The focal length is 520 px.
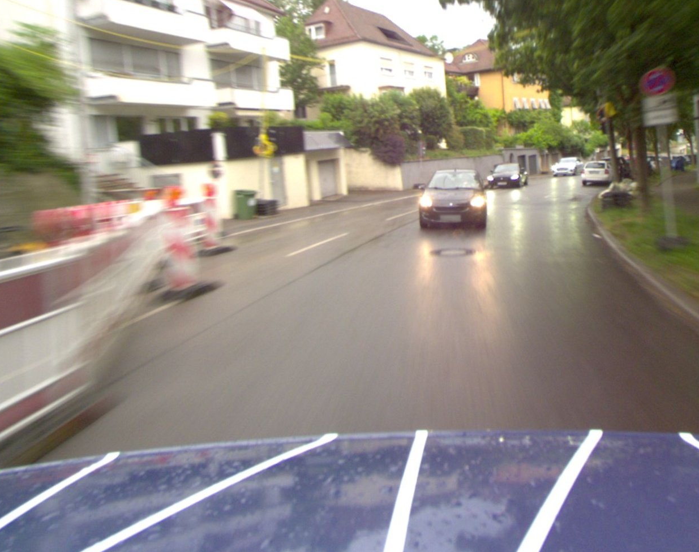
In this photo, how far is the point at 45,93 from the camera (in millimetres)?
11933

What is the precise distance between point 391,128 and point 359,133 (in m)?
2.12

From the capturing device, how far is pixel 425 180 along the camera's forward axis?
3289 centimetres

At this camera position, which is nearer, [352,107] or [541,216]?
[541,216]

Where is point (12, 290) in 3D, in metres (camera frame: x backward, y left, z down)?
(-9.50, 5.37, 0.14)

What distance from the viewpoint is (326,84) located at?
37.3 metres

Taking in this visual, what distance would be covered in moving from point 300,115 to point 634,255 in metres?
31.1

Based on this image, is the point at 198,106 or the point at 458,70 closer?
the point at 198,106

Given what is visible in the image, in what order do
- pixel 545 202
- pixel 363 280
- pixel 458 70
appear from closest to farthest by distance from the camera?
pixel 363 280, pixel 545 202, pixel 458 70

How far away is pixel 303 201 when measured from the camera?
2242cm

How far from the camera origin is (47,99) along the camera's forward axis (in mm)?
12250

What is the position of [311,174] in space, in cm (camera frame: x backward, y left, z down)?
(-2559, 175, -500)

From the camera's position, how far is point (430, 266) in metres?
8.37

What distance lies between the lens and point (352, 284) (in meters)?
7.79

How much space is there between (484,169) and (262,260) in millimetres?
33644

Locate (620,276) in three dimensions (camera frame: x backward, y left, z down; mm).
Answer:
(-7206, -4003, 54)

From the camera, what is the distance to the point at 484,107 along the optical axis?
51.3 meters

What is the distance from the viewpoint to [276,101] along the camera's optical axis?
26229 millimetres

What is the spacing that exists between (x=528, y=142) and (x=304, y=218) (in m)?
39.4

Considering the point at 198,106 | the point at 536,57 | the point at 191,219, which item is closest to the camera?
the point at 191,219

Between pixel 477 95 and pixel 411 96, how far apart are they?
26751 millimetres

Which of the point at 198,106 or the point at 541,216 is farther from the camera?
the point at 198,106

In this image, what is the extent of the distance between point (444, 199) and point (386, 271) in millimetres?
5296
